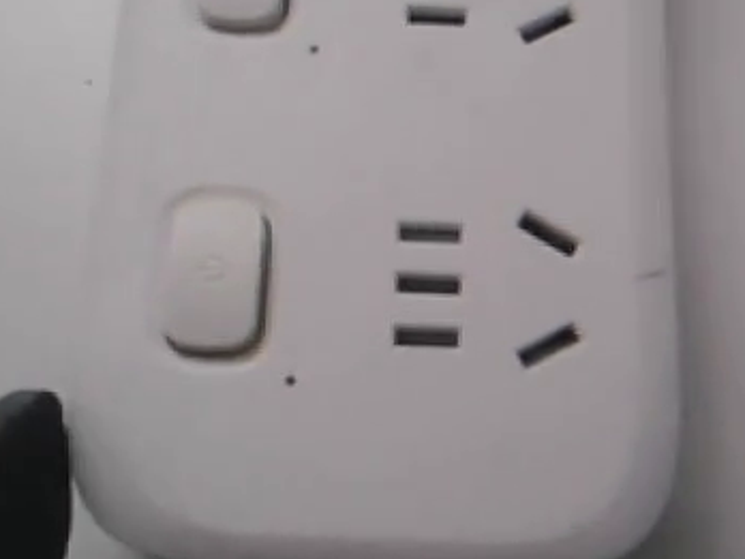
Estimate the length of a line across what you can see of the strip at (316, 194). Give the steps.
Real size ≈ 7.0 cm
Edge pixels: (101, 194), (671, 194)
Size in the image = 671 - 101 = 570 px
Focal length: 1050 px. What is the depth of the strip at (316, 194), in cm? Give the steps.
Depth = focal length · real size / size in the image = 1050 · 7.0 / 570 = 12.9 cm
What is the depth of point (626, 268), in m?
0.127
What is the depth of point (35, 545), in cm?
11.2
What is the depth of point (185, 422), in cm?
11.9
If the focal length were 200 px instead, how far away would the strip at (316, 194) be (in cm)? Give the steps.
Depth = focal length · real size / size in the image = 200 · 7.0 / 570 = 2.5 cm
